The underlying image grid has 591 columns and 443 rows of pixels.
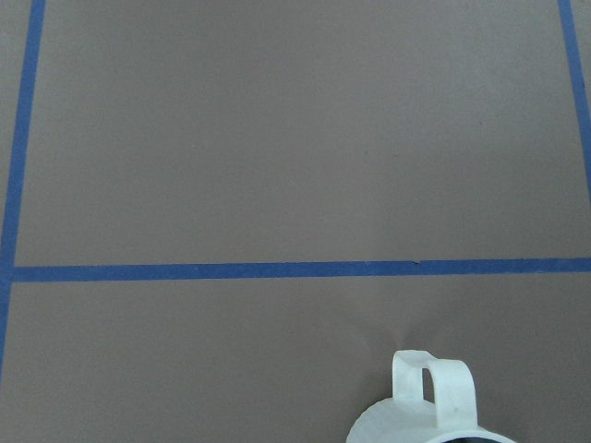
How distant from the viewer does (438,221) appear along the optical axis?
0.295 m

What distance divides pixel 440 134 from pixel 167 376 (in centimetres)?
24.6

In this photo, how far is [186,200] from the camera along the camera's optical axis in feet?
0.951

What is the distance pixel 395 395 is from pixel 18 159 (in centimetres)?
29.0

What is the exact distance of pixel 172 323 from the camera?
10.78 inches

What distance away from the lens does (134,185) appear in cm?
29.0

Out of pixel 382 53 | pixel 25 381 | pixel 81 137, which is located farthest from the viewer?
pixel 382 53

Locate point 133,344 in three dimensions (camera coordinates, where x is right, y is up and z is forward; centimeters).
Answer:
(-10.2, -7.6, 27.0)

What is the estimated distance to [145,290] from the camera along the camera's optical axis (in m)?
0.277

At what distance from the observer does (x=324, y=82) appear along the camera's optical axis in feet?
1.021

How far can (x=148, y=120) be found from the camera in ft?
0.983

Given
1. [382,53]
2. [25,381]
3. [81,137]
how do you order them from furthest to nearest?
[382,53] → [81,137] → [25,381]

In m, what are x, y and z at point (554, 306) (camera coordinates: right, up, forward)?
(0.173, -0.056, 0.287)

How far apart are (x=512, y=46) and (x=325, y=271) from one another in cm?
22.4

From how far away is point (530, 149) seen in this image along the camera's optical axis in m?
0.309

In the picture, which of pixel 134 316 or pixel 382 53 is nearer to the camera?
pixel 134 316

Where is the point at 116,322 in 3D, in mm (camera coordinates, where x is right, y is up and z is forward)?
(-114, -62, 272)

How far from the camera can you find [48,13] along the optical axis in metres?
0.312

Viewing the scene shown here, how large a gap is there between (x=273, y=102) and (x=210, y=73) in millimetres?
51

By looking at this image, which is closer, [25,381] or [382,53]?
[25,381]

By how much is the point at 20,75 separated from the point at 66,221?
11.4 cm

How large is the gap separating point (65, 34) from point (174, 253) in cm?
18.1

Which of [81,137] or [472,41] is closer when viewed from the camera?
[81,137]
